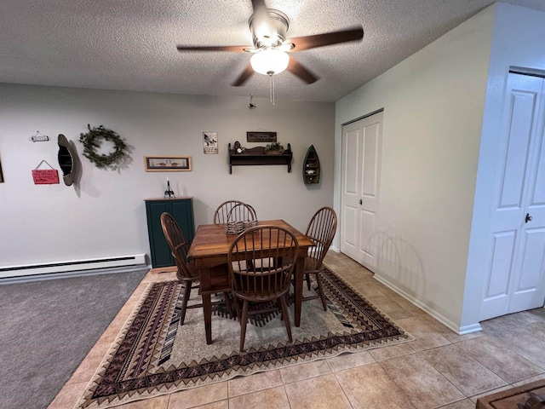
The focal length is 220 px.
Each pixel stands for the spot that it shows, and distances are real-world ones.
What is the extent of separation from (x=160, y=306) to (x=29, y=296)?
1.61 metres

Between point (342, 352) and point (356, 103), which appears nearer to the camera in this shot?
point (342, 352)

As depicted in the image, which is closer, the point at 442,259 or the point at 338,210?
the point at 442,259

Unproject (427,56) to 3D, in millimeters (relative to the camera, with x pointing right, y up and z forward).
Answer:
(1394, 1325, 1974)

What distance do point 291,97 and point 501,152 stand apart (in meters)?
2.49

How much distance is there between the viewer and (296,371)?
1.48 m

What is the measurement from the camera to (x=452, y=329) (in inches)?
72.4

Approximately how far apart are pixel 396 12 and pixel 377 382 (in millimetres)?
2513

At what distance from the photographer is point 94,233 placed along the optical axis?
3051 millimetres

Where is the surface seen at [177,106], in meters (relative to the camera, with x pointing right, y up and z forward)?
(-1.33, 1.36, 3.08)

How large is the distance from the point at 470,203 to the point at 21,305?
4.34m

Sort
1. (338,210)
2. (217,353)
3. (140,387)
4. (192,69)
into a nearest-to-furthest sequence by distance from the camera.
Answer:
1. (140,387)
2. (217,353)
3. (192,69)
4. (338,210)

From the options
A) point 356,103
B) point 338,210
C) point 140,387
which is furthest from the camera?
point 338,210

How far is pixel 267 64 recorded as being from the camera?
1506 millimetres

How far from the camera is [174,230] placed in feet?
7.00

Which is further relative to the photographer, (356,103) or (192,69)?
(356,103)

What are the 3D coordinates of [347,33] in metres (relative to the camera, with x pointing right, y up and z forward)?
(0.46, 1.06, 1.36)

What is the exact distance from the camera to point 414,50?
2057 millimetres

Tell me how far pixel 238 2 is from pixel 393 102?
71.2 inches

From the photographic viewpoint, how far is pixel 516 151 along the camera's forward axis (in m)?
1.75

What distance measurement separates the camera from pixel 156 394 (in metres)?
1.34

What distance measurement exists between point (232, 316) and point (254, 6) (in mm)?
2322

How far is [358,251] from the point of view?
324cm
